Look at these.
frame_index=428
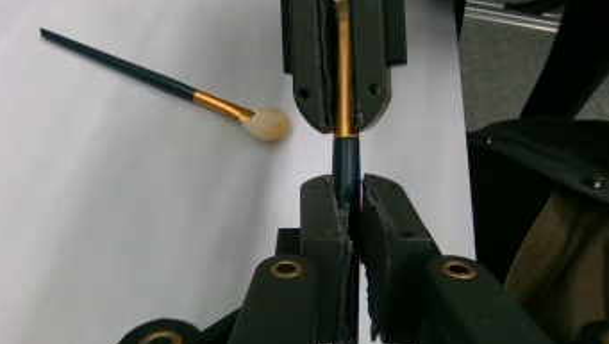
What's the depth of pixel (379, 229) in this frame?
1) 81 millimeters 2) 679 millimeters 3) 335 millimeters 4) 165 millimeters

1) 81 millimeters

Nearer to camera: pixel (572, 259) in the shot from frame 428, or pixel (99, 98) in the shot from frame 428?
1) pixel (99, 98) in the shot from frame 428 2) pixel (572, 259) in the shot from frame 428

1) pixel (99, 98) in the shot from frame 428

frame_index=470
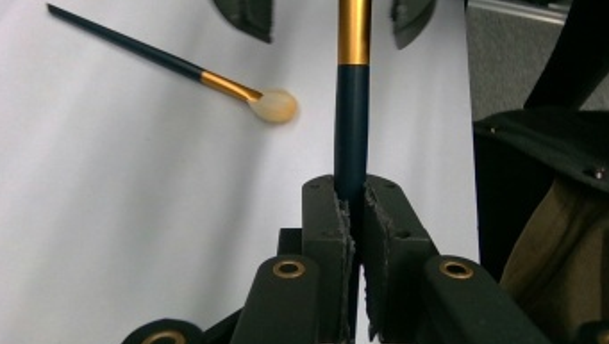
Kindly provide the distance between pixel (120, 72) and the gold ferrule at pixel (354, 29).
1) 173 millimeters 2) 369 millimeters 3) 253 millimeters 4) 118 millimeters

1) 173 millimeters

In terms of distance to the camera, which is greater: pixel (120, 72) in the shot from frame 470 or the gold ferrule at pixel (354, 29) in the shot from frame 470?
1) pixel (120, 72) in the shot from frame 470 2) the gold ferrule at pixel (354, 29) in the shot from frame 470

1) pixel (120, 72) in the shot from frame 470

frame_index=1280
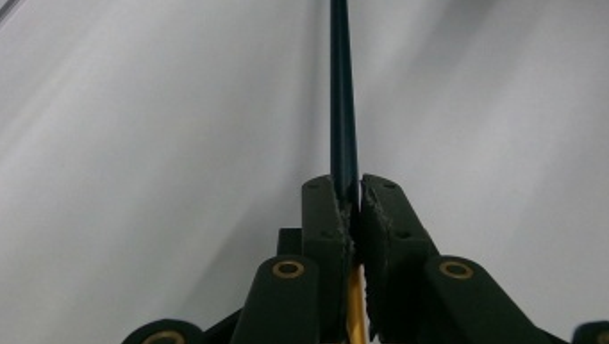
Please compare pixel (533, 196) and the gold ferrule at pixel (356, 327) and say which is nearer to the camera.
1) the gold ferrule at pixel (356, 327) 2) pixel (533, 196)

1) the gold ferrule at pixel (356, 327)

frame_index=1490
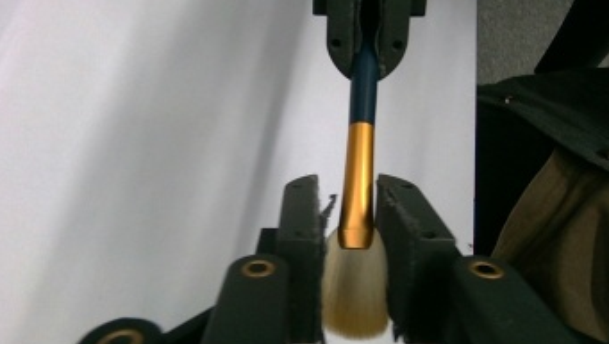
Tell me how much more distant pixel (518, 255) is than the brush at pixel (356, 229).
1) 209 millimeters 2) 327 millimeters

1) 209 millimeters

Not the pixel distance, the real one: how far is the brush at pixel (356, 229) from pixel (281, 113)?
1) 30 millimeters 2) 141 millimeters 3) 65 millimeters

2) 141 millimeters

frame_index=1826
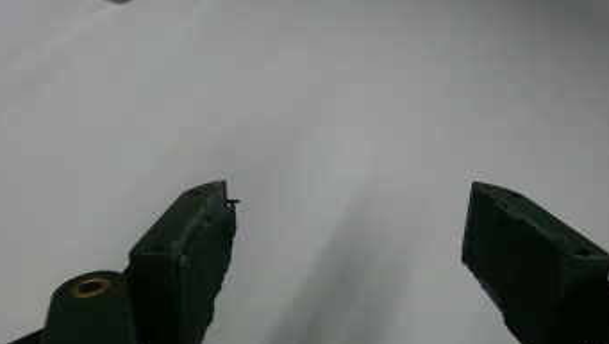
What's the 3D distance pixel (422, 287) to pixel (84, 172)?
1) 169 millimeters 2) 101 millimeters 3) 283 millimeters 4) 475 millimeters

1) 169 millimeters

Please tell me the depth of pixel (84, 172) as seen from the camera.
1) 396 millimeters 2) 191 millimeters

2) 191 millimeters

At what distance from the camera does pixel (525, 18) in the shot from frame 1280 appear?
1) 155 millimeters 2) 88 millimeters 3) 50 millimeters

1) 155 millimeters

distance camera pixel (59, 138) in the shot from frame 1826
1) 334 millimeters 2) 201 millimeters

2) 201 millimeters

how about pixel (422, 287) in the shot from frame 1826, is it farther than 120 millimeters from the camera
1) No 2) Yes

2) Yes

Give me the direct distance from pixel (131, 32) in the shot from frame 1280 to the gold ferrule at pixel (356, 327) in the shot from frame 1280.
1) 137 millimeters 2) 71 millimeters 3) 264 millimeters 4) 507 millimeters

1) 137 millimeters

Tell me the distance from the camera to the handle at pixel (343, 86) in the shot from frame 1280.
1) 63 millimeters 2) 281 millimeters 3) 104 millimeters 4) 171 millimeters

3) 104 millimeters

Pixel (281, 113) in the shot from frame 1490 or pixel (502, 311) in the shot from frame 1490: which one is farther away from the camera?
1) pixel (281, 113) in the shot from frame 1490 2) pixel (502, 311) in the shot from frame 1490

1) pixel (281, 113) in the shot from frame 1490

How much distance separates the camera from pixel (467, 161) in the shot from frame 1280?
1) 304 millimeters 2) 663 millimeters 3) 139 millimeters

3) 139 millimeters

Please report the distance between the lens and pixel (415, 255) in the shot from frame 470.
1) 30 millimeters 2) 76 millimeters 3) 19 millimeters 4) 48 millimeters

2) 76 millimeters

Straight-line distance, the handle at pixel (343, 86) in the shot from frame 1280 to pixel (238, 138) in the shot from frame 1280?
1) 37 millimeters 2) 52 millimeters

2) 52 millimeters

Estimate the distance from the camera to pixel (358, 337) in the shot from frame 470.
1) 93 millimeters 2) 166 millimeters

2) 166 millimeters

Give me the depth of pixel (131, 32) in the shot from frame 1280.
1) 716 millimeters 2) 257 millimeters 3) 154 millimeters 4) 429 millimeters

3) 154 millimeters

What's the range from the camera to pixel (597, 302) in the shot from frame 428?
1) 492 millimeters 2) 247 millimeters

2) 247 millimeters

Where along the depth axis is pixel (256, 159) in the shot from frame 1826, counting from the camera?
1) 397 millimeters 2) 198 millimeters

2) 198 millimeters

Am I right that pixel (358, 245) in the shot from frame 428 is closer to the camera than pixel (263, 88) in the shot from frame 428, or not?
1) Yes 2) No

1) Yes

